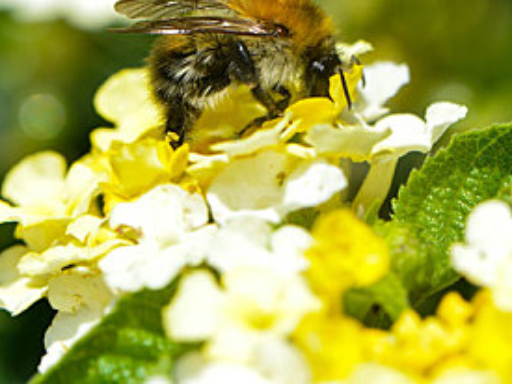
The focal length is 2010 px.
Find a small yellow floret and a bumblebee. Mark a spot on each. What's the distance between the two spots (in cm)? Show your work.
Small yellow floret: at (138, 168), depth ≈ 11.7 cm
Bumblebee: at (233, 49), depth ≈ 12.8 cm
Gap across the image ≈ 0.9 cm
Depth gap = 12.8 - 11.7 = 1.1 cm
Distance = sqrt(gap across the image^2 + depth gap^2) = sqrt(0.9^2 + 1.1^2) = 1.4 cm
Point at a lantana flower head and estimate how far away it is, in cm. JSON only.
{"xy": [187, 200], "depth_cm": 11.5}
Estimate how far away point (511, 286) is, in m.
0.104
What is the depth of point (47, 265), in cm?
11.4
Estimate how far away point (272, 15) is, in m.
0.129
